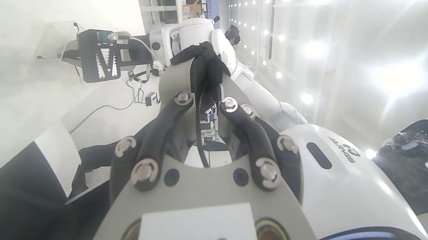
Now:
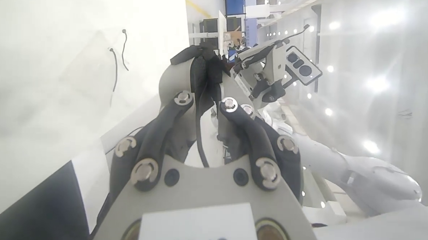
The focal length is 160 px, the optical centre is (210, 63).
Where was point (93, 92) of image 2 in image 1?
[55, 76]
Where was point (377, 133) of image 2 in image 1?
[311, 87]
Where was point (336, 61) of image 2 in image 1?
[287, 31]
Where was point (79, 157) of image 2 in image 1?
[43, 138]
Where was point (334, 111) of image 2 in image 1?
[283, 74]
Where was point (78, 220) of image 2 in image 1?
[55, 187]
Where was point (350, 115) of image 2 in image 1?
[294, 75]
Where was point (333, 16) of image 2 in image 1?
out of view
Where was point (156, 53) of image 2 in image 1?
hidden
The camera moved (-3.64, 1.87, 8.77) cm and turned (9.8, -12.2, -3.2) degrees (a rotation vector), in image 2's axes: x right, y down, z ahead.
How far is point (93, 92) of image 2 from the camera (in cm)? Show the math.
Same point in image 1: (55, 76)
Lens distortion: small
Corrected for the turn = (55, 76) rotated by (-9.8, 12.2, 3.2) degrees = (107, 93)
Disparity in x = 107 - 93 = 14 px
Pixels from centre = 107 - 210 = -103 px
Depth = (focal length * move right - pixels from centre * move ahead) / disparity = (160 * (-3.64) - (-103) * 8.77) / 14 = (-582.4 - (-903.31)) / 14 = 320.91 / 14 = 22.9 cm
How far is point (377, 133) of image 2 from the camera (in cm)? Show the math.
Same point in image 1: (311, 87)
Lens distortion: small
Corrected for the turn = (311, 87) rotated by (-9.8, 12.2, 3.2) degrees = (372, 132)
Disparity in x = 372 - 377 = -5 px, too small to triangulate
Estimated depth ≈ 379.7 cm
